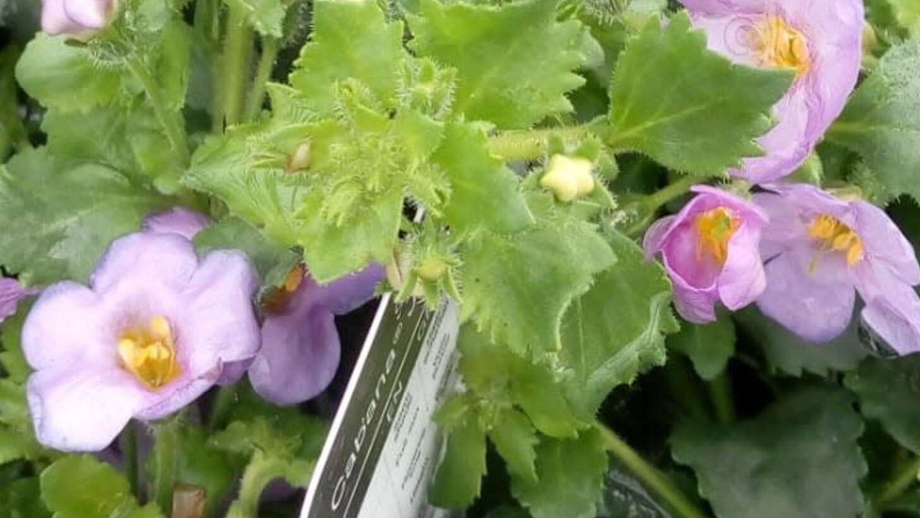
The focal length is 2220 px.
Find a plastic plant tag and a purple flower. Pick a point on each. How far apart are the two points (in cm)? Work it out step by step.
Plastic plant tag: at (379, 472), depth ≈ 23.9 cm
Purple flower: at (136, 339), depth ≈ 24.3 cm
Offset in the image plane ≈ 3.0 cm
Depth offset = 24.3 - 23.9 = 0.4 cm
Distance = √(offset in the image plane² + depth offset²) = √(3.0² + 0.4²) = 3.0 cm
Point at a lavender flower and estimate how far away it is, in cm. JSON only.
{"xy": [780, 35], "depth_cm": 24.7}
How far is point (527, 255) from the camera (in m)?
0.22
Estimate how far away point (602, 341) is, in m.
0.23
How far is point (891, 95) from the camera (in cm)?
24.6
